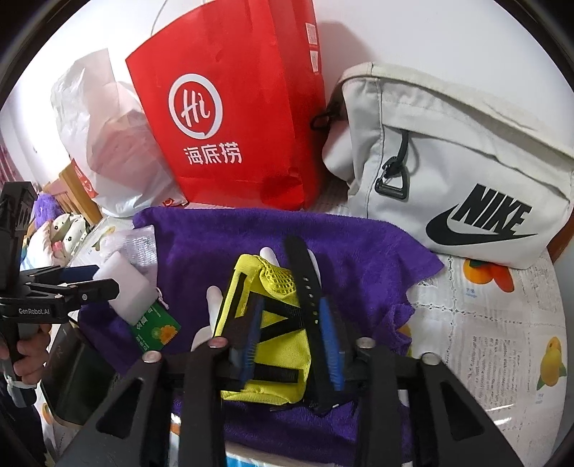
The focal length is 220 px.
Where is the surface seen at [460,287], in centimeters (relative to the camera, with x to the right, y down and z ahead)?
(17.9, 4.6, 18.2)

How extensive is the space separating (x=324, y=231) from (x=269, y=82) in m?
0.157

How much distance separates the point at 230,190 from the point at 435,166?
0.241m

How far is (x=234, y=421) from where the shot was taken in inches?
4.50

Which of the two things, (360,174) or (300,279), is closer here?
(300,279)

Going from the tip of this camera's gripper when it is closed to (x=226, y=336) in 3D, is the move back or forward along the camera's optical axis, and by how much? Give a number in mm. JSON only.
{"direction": "back", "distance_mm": 47}

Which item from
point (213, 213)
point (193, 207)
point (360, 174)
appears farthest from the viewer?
point (193, 207)

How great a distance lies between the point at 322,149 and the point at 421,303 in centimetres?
19.7

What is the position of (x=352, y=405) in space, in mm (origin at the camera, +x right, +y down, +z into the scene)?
(43, 115, 123)

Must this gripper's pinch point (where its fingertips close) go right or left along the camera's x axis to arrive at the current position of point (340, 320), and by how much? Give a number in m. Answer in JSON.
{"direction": "right", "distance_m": 0.020}

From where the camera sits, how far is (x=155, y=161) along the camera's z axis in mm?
303

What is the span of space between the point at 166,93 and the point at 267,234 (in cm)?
22.0

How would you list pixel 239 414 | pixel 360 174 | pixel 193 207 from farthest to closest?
pixel 193 207 > pixel 360 174 > pixel 239 414

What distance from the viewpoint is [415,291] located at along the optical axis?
19.0 cm

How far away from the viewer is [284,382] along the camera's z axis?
5.19 inches

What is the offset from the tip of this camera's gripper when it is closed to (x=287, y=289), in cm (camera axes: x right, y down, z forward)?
(-0.4, -0.6, 1.9)

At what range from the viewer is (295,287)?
14.7 centimetres

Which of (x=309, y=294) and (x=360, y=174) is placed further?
(x=360, y=174)

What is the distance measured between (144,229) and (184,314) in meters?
0.143

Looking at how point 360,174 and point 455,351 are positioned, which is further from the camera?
point 360,174

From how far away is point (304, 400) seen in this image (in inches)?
5.19

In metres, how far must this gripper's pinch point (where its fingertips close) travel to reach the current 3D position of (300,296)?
0.011

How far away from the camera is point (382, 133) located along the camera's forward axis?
176mm

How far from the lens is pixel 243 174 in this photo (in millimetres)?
252

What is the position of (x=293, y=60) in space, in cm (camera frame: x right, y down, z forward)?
(0.2, -17.5, 15.7)

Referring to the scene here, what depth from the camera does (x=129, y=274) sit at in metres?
0.188

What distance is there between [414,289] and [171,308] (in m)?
0.254
